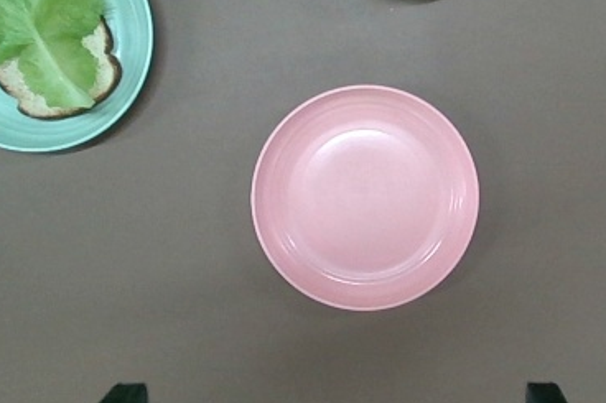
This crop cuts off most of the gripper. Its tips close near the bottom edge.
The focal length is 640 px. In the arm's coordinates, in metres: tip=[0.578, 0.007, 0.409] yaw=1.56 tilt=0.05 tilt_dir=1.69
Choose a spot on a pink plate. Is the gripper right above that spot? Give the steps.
Pink plate: pixel (364, 203)
Spot straight below the gripper: (343, 190)
Gap right in the image: about 0.019 m
Gap up in the image: about -0.012 m
Image right, in the arm's axes = (cos(yaw), sin(yaw)) = (cos(1.56), sin(1.56)) = (0.011, 1.000)
Image up, in the arm's axes = (-sin(yaw), cos(yaw)) = (-1.000, 0.011)
Move = gap right * image right + gap up * image up = 0.019 * (0.011, 1.000) + (-0.012) * (-1.000, 0.011) = (0.012, 0.019) m
Target = tip + move = (0.578, 0.007) + (0.012, 0.019) = (0.590, 0.026) m
Length of the move = sqrt(0.012^2 + 0.019^2) = 0.022 m
Lined up (within 0.02 m)? 0.022 >= 0.02, so no
